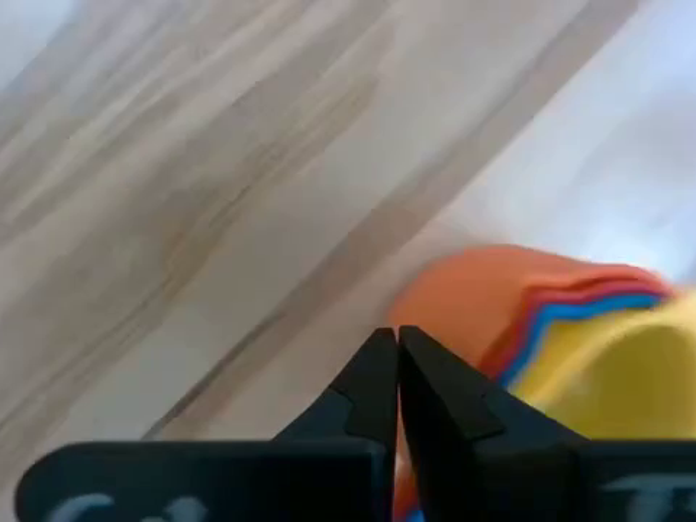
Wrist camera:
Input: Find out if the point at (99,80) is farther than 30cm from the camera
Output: no
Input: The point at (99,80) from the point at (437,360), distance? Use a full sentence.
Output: The direct distance between the point at (99,80) and the point at (437,360) works out to 10.3cm.
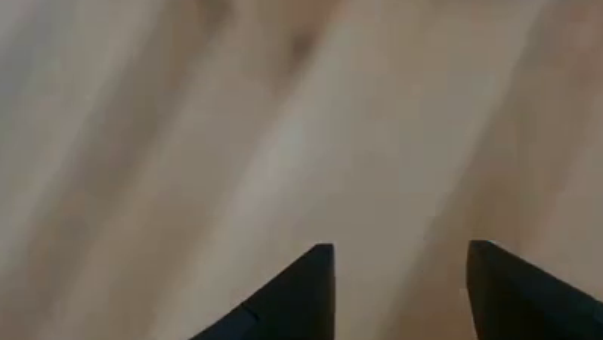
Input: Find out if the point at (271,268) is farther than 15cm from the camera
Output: yes
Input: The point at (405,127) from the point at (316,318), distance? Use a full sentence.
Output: The direct distance between the point at (405,127) and the point at (316,318) works out to 17.5cm.
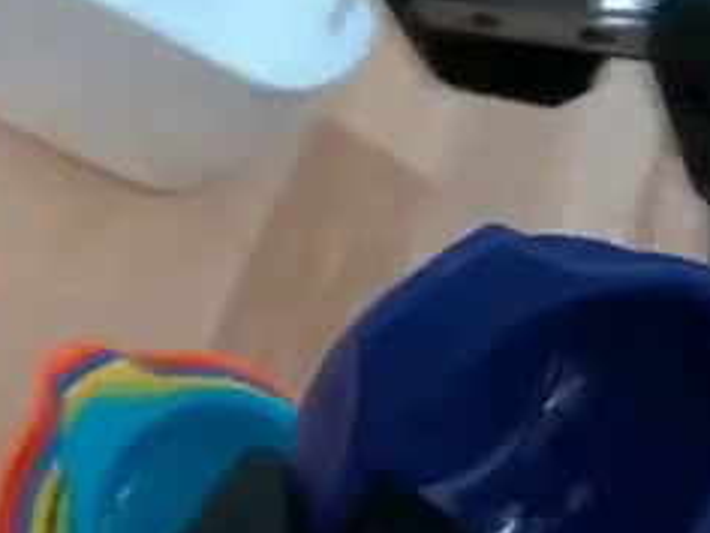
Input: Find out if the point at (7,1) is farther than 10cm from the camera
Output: yes
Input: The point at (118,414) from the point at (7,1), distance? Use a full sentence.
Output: The direct distance between the point at (118,414) and the point at (7,1) works out to 9.9cm.
